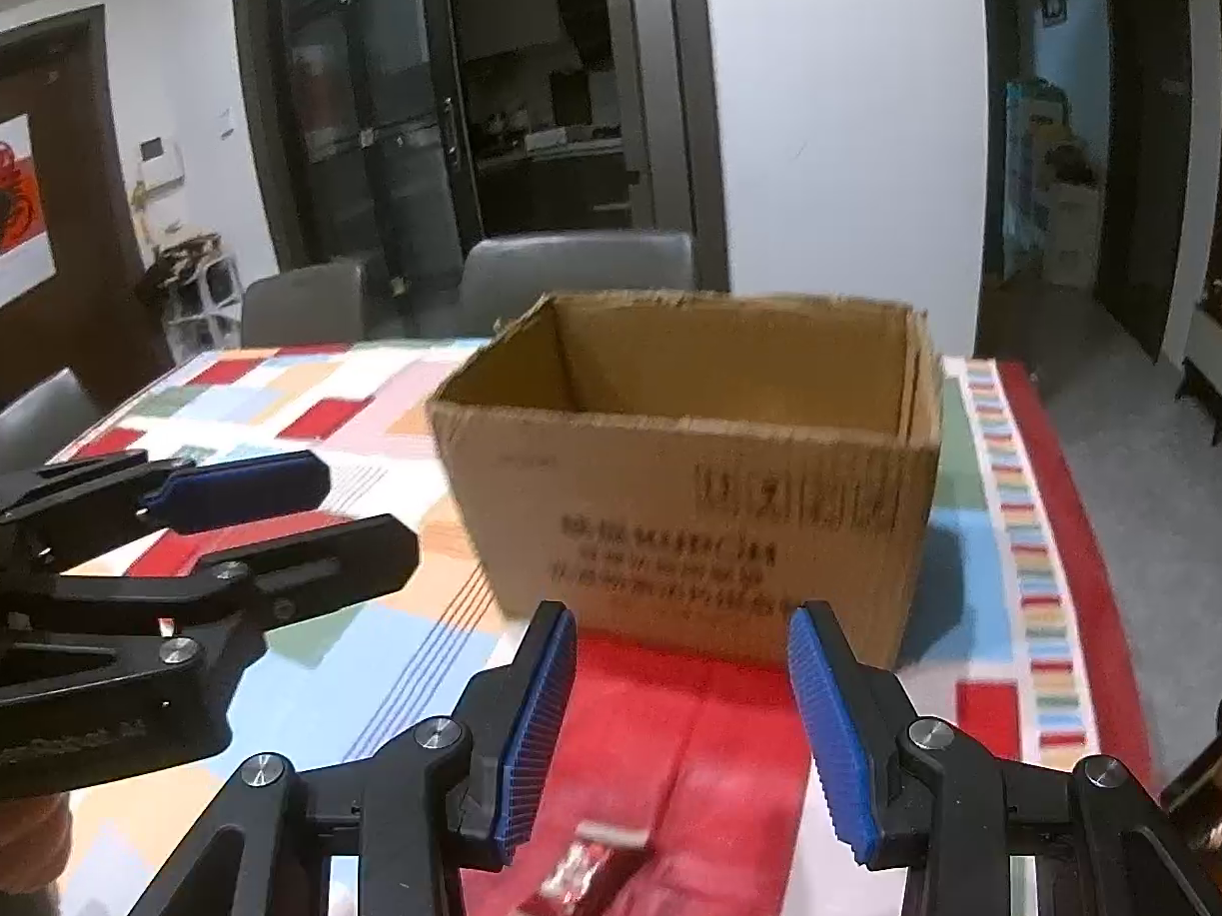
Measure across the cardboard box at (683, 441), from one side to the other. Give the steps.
Actual span ≈ 20.6 cm
Opposite edges: (676, 646), (689, 294)
Span in the image = √((689 - 676)² + (646 - 294)²) = 352 px
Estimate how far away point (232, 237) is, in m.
1.743
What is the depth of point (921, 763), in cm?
7.1
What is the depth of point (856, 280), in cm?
136.1
